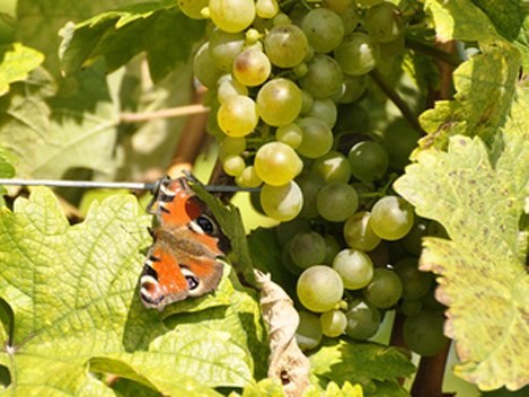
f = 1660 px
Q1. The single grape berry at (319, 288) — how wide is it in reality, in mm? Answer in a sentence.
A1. The width across the single grape berry at (319, 288) works out to 16 millimeters.

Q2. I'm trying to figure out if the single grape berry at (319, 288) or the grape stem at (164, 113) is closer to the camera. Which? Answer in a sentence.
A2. Of the single grape berry at (319, 288) and the grape stem at (164, 113), the camera is closer to the single grape berry.

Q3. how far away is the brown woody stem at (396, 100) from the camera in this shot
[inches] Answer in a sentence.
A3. The depth of the brown woody stem at (396, 100) is 24.8 inches.

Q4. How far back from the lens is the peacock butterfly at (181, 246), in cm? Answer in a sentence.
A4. Looking through the camera, the peacock butterfly at (181, 246) is about 55.7 centimeters away.

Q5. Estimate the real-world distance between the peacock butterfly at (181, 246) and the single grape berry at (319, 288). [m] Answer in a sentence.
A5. The distance of the peacock butterfly at (181, 246) from the single grape berry at (319, 288) is about 0.051 meters.

